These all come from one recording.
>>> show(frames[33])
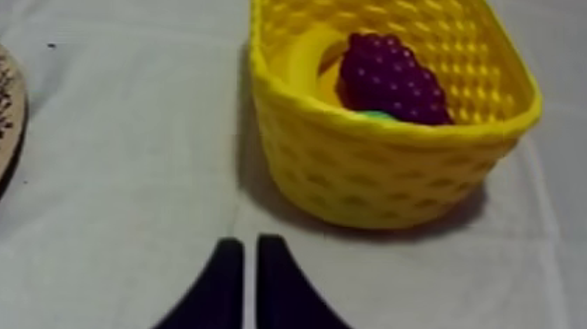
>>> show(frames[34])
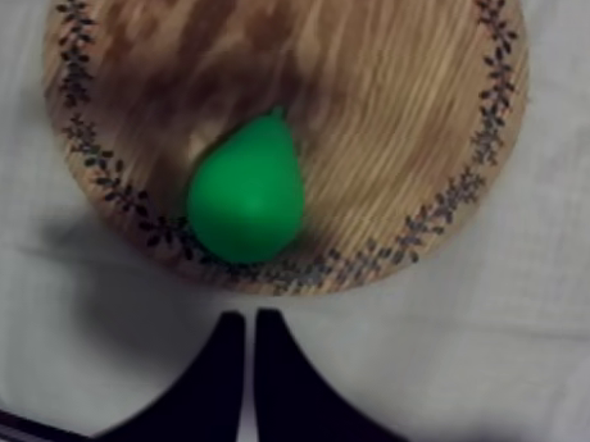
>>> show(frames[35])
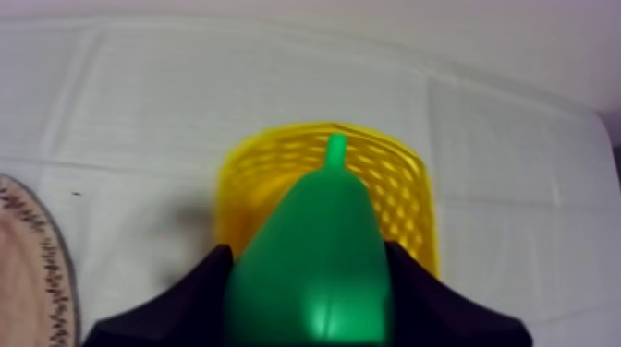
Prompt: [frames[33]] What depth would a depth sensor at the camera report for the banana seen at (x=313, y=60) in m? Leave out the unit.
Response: 0.416

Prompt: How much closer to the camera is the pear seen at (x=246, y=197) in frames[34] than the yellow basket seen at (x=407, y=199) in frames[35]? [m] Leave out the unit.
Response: 0.085

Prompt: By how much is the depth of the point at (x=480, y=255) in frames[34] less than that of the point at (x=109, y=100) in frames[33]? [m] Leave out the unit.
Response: 0.076

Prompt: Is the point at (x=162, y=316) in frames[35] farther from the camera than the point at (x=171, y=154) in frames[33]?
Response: no

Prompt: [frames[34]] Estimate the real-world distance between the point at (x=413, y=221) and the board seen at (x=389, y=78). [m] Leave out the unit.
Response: 0.087

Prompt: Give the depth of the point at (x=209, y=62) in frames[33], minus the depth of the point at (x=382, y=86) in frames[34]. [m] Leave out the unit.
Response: 0.143

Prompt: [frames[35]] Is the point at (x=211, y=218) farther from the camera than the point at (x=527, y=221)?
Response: no

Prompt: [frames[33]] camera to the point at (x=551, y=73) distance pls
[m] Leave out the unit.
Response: 0.512

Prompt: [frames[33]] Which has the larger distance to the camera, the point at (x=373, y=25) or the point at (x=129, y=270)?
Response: point at (x=373, y=25)

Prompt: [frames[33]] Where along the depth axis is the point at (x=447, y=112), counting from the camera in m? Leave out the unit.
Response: 0.380

